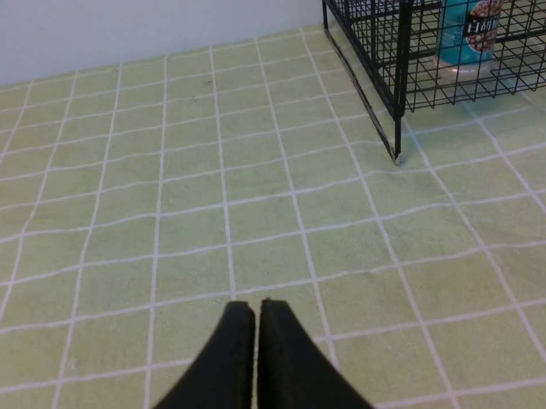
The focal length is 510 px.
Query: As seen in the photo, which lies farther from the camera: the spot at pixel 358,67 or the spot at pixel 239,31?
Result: The spot at pixel 239,31.
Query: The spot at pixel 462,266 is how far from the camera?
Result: 0.293 m.
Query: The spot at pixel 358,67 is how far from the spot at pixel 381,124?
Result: 0.095 m.
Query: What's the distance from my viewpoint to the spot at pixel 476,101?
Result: 0.409 m.
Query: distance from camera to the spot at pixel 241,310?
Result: 0.107 m.
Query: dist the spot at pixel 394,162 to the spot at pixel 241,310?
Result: 0.278 m.
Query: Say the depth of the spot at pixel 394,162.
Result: 0.364 m.
